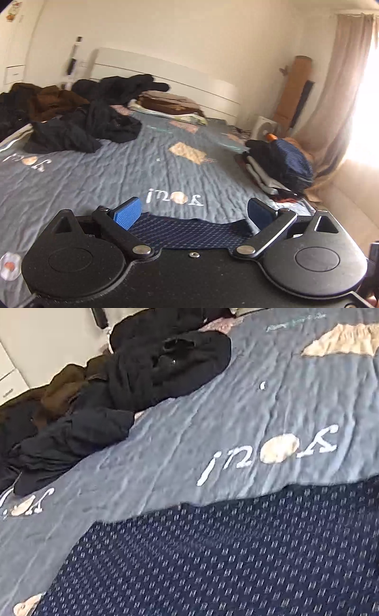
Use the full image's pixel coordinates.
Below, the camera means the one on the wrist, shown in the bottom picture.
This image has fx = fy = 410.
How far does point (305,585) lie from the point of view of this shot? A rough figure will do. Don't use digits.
Thirty centimetres.
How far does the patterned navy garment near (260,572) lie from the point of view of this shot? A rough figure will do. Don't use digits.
Thirty-four centimetres.
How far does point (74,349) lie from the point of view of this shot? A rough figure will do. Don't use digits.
Two hundred forty centimetres.
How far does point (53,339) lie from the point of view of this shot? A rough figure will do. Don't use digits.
Two hundred forty-one centimetres.
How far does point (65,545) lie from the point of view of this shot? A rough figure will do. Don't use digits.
Sixty centimetres.
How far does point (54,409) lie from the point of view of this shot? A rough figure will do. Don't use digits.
One hundred thirty-eight centimetres.
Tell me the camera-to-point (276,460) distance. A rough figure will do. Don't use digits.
Fifty-four centimetres.
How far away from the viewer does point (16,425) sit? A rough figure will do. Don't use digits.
One hundred forty-eight centimetres.
